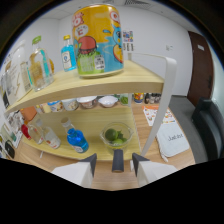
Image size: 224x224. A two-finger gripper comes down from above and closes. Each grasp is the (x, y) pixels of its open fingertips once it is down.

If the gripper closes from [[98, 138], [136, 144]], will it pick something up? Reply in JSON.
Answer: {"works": true}

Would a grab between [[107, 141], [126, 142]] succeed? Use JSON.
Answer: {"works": false, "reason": "too_narrow"}

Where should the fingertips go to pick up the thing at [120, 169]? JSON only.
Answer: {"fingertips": [[95, 145], [132, 154]]}

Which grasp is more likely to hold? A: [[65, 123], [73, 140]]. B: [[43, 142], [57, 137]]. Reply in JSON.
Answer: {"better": "A", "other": "misses"}

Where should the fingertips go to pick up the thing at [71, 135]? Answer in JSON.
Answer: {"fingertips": [[61, 135], [80, 128]]}

